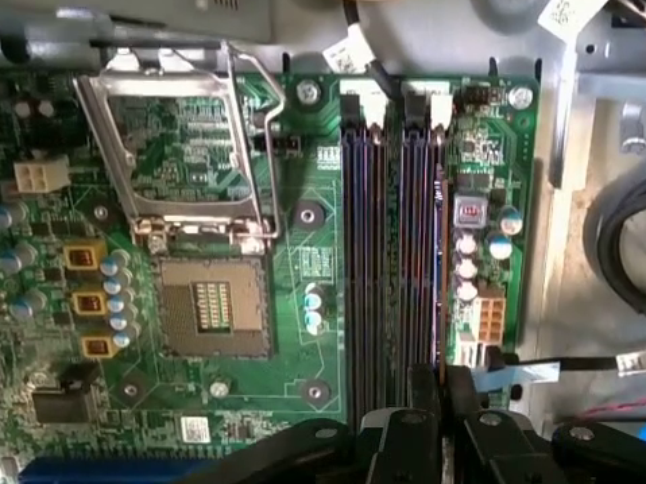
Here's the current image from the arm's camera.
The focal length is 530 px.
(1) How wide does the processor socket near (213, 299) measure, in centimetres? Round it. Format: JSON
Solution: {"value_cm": 4}
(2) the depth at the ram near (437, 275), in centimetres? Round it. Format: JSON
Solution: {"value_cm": 19}
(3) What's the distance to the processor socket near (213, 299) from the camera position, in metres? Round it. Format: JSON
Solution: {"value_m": 0.20}
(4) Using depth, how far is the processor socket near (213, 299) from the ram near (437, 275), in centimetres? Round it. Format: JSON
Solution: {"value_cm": 9}
